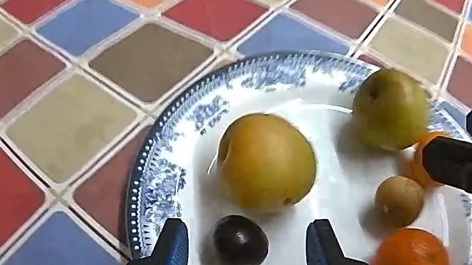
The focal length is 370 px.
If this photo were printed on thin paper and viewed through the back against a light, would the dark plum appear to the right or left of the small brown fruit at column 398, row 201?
right
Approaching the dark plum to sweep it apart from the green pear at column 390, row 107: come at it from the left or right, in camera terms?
right
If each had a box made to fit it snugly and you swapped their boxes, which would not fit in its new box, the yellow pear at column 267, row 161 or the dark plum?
the yellow pear
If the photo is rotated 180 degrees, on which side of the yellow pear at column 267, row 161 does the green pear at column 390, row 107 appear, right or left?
left
